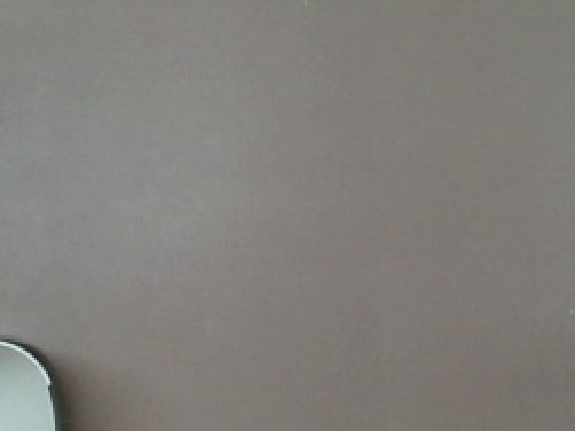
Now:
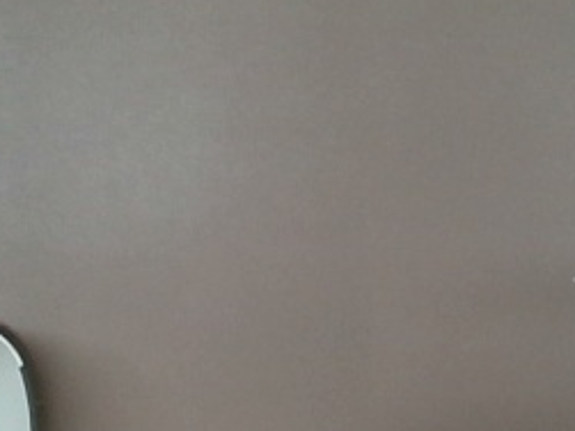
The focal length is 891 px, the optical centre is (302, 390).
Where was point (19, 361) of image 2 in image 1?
[48, 380]
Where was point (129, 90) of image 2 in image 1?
[158, 130]
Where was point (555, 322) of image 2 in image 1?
[553, 351]
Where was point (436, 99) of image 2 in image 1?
[443, 142]
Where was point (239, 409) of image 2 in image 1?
[254, 429]
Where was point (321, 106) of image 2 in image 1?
[337, 147]
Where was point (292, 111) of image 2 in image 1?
[309, 151]
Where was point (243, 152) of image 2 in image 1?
[263, 188]
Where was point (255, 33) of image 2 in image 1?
[276, 79]
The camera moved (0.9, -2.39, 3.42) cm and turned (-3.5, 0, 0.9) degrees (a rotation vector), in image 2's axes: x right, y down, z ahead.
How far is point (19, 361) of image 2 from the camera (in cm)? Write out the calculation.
Match in image 1: (48, 380)
Lens distortion: small
Corrected for the turn = (48, 380) rotated by (3.5, 0, -0.9) degrees = (47, 329)
Disparity in y = 329 - 361 = -32 px
Pixels from centre = 329 - 390 = -61 px
Depth = (focal length * move down - pixels from centre * move ahead) / disparity = (891 * (-2.39) - (-61) * 3.42) / (-32) = (-2129.49 - (-208.62)) / (-32) = -1920.87 / (-32) = 60.0 cm
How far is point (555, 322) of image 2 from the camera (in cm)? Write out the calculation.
Match in image 1: (553, 351)
Lens distortion: small
Corrected for the turn = (553, 351) rotated by (3.5, 0, -0.9) degrees = (553, 292)
Disparity in y = 292 - 322 = -30 px
Pixels from centre = 292 - 390 = -98 px
Depth = (focal length * move down - pixels from centre * move ahead) / disparity = (891 * (-2.39) - (-98) * 3.42) / (-30) = (-2129.49 - (-335.16)) / (-30) = -1794.33 / (-30) = 59.8 cm
